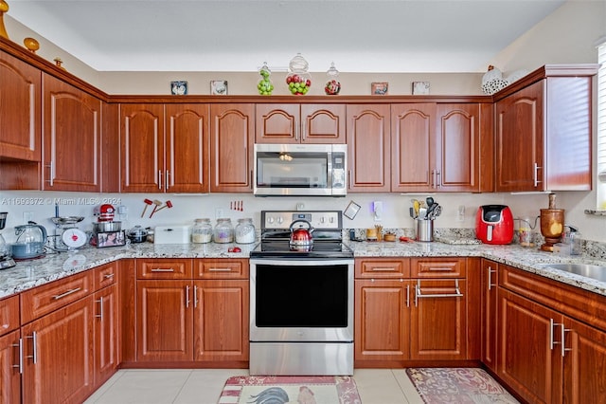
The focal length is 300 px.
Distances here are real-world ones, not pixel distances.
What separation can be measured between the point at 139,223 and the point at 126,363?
1233 mm

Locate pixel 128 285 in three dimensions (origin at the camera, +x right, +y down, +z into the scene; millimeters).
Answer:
(-1304, 626, 2240)

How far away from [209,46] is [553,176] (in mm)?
2917

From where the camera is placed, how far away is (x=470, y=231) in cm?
292

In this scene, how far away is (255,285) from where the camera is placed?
2.21 metres

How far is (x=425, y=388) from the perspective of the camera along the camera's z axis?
2068 mm

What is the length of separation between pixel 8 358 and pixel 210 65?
2623mm

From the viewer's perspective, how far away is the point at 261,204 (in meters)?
2.91

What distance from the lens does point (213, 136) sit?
8.51ft

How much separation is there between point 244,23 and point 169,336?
8.16 feet

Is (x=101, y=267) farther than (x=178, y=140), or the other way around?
(x=178, y=140)

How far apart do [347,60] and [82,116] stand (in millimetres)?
2327

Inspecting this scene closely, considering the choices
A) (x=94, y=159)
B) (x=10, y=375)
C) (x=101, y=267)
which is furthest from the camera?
(x=94, y=159)

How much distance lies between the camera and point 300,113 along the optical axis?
2594 millimetres

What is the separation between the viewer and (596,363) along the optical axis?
1368 mm

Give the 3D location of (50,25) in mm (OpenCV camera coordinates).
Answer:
(-1981, -1386, 2355)

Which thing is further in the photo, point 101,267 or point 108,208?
point 108,208

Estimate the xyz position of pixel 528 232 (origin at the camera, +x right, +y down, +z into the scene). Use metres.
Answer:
(1.84, 0.25, 2.45)

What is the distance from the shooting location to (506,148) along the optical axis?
2426 millimetres

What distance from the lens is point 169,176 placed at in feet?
8.51

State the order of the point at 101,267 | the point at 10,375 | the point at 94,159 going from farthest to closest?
the point at 94,159 → the point at 101,267 → the point at 10,375

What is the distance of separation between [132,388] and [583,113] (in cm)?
359
